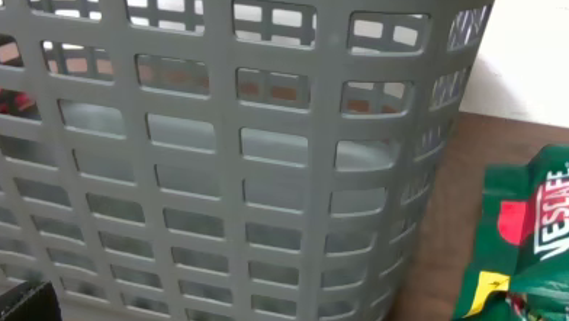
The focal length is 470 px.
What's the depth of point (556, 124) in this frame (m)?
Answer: 0.560
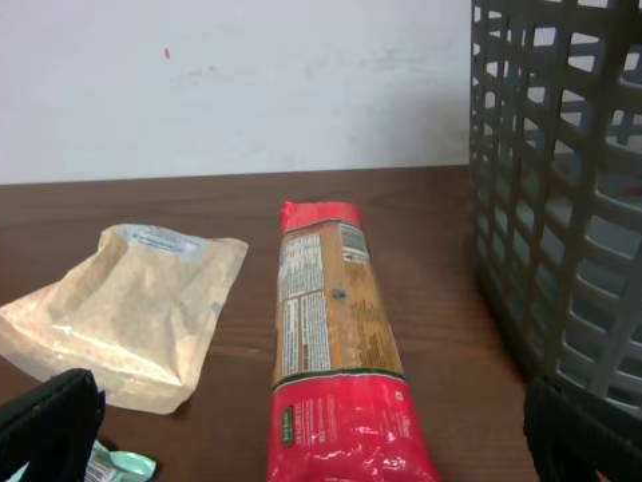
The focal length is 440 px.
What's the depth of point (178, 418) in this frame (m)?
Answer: 0.283
